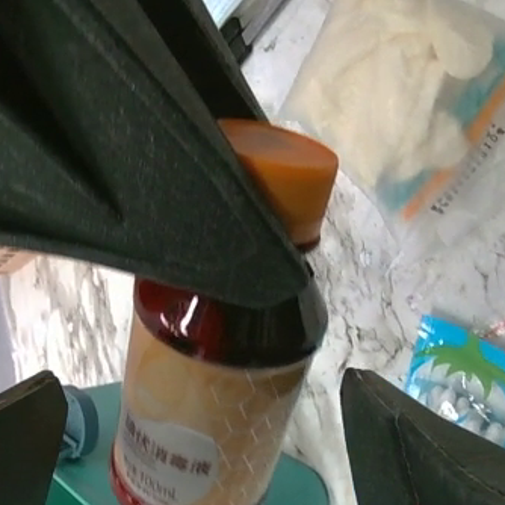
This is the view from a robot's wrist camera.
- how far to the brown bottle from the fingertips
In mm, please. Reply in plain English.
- 30 millimeters.
